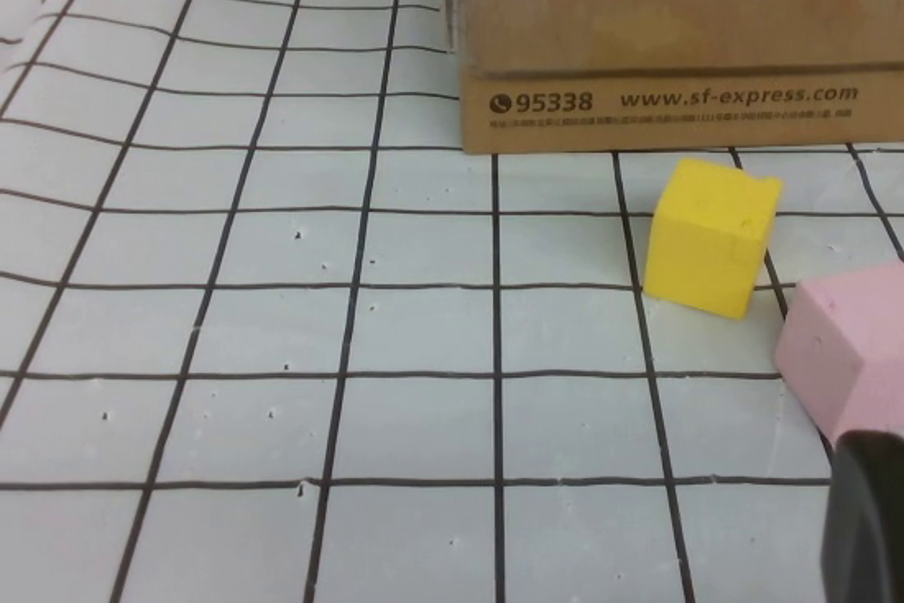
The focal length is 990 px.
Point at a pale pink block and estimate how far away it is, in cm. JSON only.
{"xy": [871, 352], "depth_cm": 27.8}
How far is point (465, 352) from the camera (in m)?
0.32
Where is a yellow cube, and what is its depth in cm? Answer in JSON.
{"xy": [714, 220], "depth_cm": 32.0}
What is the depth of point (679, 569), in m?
0.27
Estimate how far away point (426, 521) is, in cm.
27.5
